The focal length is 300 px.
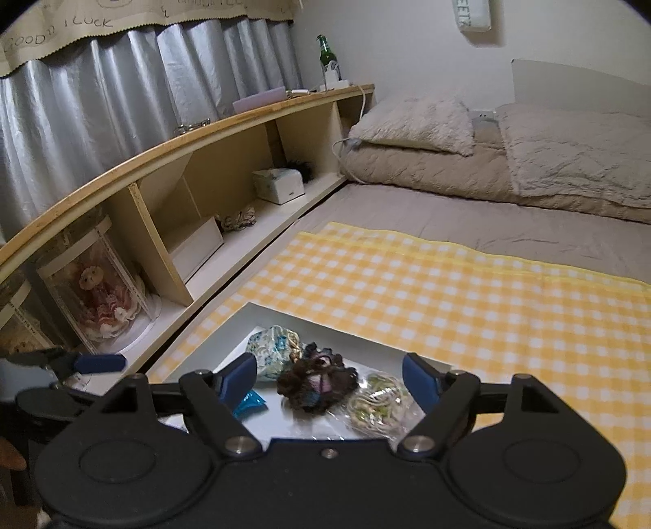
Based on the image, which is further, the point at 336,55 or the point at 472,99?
the point at 336,55

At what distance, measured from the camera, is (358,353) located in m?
0.392

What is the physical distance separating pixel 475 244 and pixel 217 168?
2.343 feet

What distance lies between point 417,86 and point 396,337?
1.027m

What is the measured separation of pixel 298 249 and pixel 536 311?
1.598 feet

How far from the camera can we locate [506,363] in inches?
14.02

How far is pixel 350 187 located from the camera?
0.929 m

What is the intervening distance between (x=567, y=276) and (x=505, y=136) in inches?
21.35

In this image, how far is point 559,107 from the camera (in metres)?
0.725

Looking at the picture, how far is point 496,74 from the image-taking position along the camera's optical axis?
790mm

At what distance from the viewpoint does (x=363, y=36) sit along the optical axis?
0.916 metres

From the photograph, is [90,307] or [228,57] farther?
[228,57]

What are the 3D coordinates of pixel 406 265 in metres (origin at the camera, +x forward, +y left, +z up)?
(0.563, -0.138, 0.030)

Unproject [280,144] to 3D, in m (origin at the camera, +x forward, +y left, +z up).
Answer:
(1.019, 0.195, 0.501)

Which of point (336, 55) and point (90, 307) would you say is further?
point (336, 55)

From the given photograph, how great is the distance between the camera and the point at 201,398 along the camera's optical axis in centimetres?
7.5

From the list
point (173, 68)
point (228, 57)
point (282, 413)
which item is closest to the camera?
point (282, 413)

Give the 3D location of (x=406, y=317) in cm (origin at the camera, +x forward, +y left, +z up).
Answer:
(46.4, -11.4, -5.7)

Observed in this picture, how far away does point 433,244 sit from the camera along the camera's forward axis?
23.65 inches

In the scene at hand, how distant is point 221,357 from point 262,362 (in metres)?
0.094

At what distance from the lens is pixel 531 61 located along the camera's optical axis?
26.85 inches

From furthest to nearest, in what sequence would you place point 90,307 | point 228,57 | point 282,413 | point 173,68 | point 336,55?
point 336,55
point 228,57
point 173,68
point 90,307
point 282,413

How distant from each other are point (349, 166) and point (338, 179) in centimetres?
5.4
